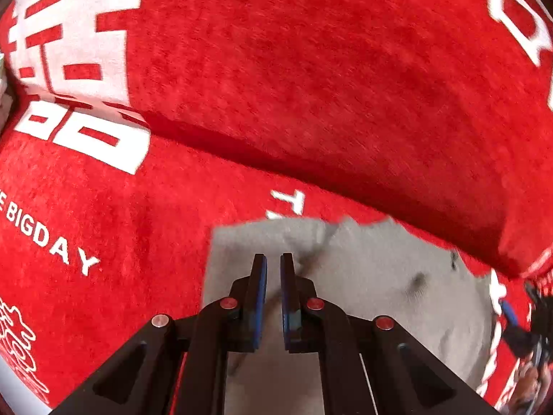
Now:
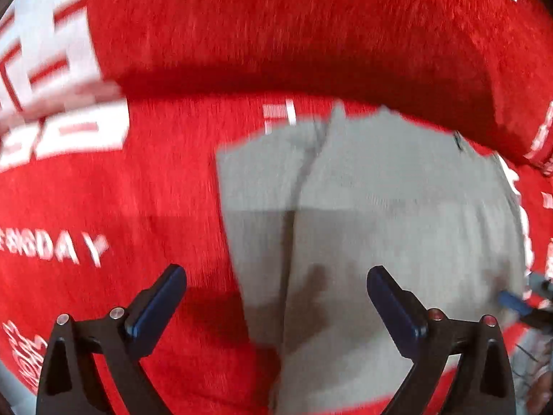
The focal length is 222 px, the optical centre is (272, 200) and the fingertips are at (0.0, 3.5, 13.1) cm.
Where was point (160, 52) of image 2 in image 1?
[188, 106]
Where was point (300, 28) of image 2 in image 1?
[329, 135]
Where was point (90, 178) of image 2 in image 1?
[97, 192]
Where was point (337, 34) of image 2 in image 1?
[365, 151]
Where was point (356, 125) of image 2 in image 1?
[359, 232]
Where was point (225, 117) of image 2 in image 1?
[235, 184]
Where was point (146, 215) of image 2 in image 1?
[139, 254]
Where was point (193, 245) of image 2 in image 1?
[172, 305]
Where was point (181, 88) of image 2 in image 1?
[201, 143]
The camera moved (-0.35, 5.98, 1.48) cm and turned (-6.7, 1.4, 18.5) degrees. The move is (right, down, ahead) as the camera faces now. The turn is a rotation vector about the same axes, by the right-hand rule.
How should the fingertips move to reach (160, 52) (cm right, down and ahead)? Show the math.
Match in image 1: (188, 106)
Lens distortion: too large to triangulate
Depth by eye ≈ 14.9 cm
Right of the camera ≈ -10.2 cm
Down from the camera ≈ -13.5 cm
Offset = (right, down, depth) − fingertips = (-10.2, -13.5, 14.9) − (0.0, 3.5, 13.1) = (-10.2, -17.0, 1.8) cm
Is that point where the fingertips would close? no
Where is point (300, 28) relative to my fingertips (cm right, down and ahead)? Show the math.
Match in image 1: (329, 135)
Lens distortion: too large to triangulate
Depth by eye ≈ 13.8 cm
Right of the camera ≈ 2.2 cm
Down from the camera ≈ -13.8 cm
Offset = (right, down, depth) − fingertips = (2.2, -13.8, 13.8) − (0.0, 3.5, 13.1) = (2.2, -17.3, 0.7) cm
Is that point where the fingertips would close? no
